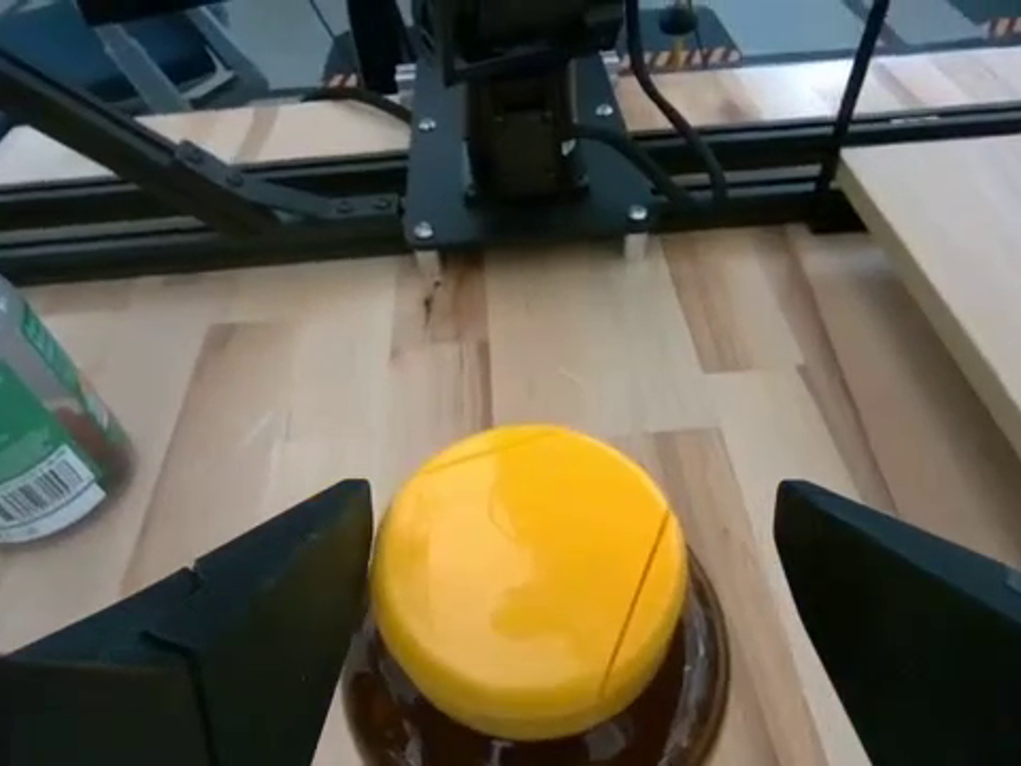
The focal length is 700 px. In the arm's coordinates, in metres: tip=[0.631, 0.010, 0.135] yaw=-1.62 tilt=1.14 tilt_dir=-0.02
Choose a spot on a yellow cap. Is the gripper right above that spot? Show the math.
Yellow cap: at (526, 573)
Where the gripper would land: (581, 502)
Gap right in the picture ≈ -0.008 m
Gap up in the picture ≈ -0.015 m
Picture right, in the arm's axes = (cos(yaw), sin(yaw)) = (cos(-1.62), sin(-1.62)) = (-0.049, -0.999)
Picture up, in the arm's axes = (-sin(yaw), cos(yaw)) = (0.999, -0.049)
Move = gap right * picture right + gap up * picture up = -0.008 * (-0.049, -0.999) + (-0.015) * (0.999, -0.049) = (-0.015, 0.009) m
Target = tip + move = (0.631, 0.010) + (-0.015, 0.009) = (0.616, 0.019) m
Length of the move = sqrt((-0.015)^2 + 0.009^2) = 0.017 m
Lined up (within 0.02 m)? 0.017 < 0.02, so yes
